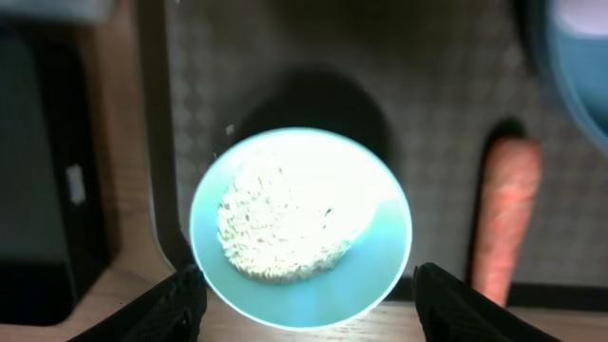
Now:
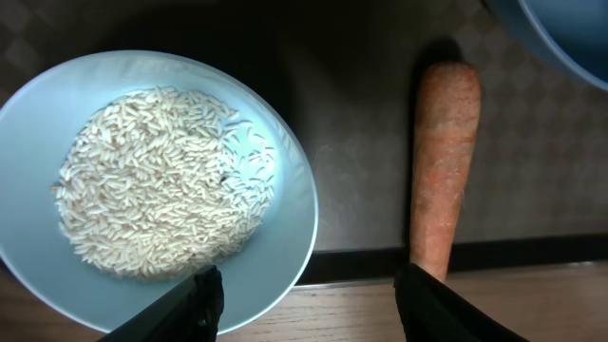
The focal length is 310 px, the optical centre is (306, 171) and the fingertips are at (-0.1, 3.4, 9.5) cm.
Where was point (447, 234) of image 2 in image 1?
[507, 272]
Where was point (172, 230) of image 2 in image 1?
[289, 246]
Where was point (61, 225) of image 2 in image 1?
[218, 234]
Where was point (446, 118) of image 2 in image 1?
[512, 180]
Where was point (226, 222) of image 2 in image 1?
[325, 244]
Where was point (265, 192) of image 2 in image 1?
[357, 223]
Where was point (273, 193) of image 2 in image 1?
[363, 225]
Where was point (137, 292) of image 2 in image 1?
[258, 288]
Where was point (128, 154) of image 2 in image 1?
[266, 187]
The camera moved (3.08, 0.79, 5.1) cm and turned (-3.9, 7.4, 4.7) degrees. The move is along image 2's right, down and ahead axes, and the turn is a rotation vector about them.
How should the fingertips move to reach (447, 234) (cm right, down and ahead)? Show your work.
Match in image 1: (507, 272)
Lens distortion: small, but the parallax is too slight for a reliable depth
Estimated depth ≈ 15.4 cm
Right of the camera = (x − centre x) × depth ÷ focal length = (447 − 306) × 15.4 ÷ 310 = 7.0 cm
Down from the camera = (y − centre y) × depth ÷ focal length = (234 − 171) × 15.4 ÷ 310 = 3.1 cm
From the fingertips = (right, down, depth) − fingertips = (7.0, 3.1, 15.4) − (-0.1, 3.4, 9.5) = (7.1, -0.3, 5.9) cm
Is that point where the fingertips would close? no
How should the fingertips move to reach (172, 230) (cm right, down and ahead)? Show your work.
Match in image 1: (289, 246)
Lens distortion: small
Corrected for the turn = (289, 246) rotated by (3.9, -7.4, -4.7) degrees = (254, 228)
Shift in x = 254 − 172 = 82 px
Pixels from centre = 254 − 306 = -52 px
Depth = (focal length × move right − pixels from centre × move ahead) ÷ shift = (310 × 3.08 − (-52) × 5.1) ÷ 82 = (954.8 − (-265.2)) ÷ 82 = 1220 ÷ 82 = 14.9 cm
Right of the camera = (x − centre x) × depth ÷ focal length = (172 − 306) × 14.9 ÷ 310 = -6.4 cm
Down from the camera = (y − centre y) × depth ÷ focal length = (230 − 171) × 14.9 ÷ 310 = 2.8 cm
From the fingertips = (right, down, depth) − fingertips = (-6.4, 2.8, 14.9) − (-0.1, 3.4, 9.5) = (-6.3, -0.6, 5.4) cm
Is that point where the fingertips would close? no
